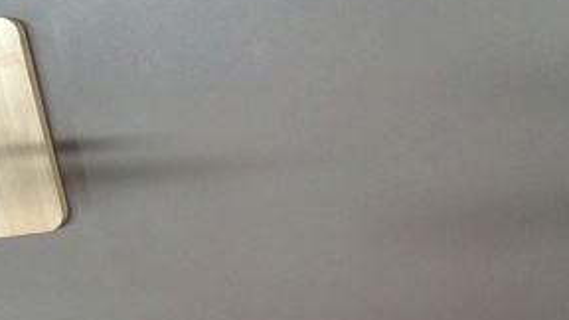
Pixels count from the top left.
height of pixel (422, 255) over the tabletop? It's 0 cm up.
